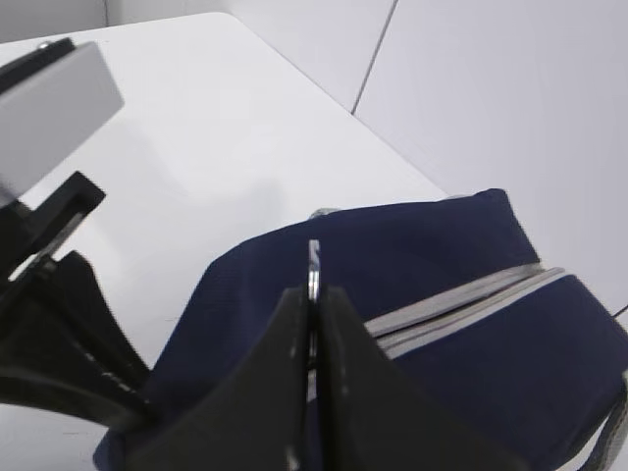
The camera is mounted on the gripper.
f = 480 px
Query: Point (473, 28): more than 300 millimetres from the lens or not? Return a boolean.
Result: True
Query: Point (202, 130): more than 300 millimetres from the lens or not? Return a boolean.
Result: True
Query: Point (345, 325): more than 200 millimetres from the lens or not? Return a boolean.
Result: False
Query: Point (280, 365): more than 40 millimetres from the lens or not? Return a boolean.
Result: True
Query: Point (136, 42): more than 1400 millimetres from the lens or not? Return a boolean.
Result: False
